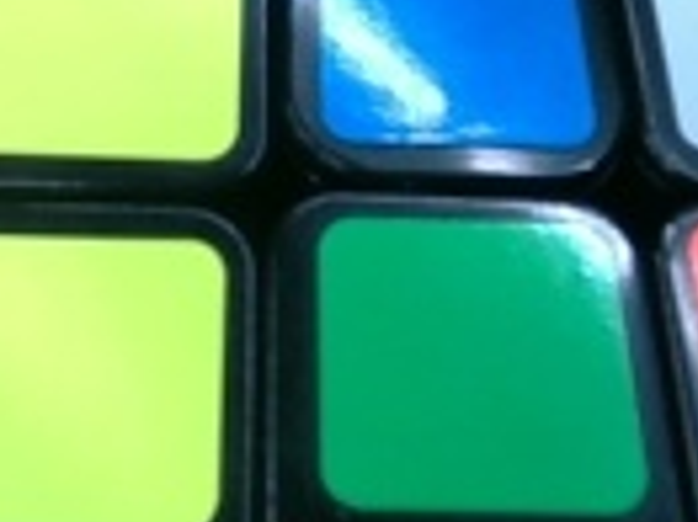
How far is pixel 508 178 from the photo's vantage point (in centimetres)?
7.1

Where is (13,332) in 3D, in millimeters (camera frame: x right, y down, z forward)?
(-19, 4, 64)

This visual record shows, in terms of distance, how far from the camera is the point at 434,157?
71 mm

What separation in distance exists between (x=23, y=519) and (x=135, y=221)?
0.059 feet

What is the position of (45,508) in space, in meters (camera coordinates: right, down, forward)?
(-0.016, 0.013, 0.060)

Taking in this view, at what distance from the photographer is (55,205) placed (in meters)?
0.068

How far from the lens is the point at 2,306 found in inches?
2.55

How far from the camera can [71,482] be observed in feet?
0.201

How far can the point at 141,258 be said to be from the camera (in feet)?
0.219

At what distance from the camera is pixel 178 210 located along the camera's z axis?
0.068m

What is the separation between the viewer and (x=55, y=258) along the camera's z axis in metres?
0.066

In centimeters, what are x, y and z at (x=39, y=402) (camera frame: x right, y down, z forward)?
(-1.7, 0.8, 6.3)

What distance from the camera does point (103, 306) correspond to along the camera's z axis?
2.57 inches
